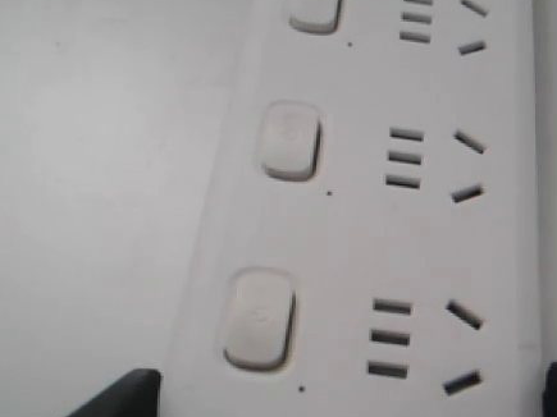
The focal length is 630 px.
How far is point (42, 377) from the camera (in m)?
0.139
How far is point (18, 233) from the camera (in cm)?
15.3
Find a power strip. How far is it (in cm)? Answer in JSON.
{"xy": [352, 388], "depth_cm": 11.2}
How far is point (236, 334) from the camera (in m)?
0.114
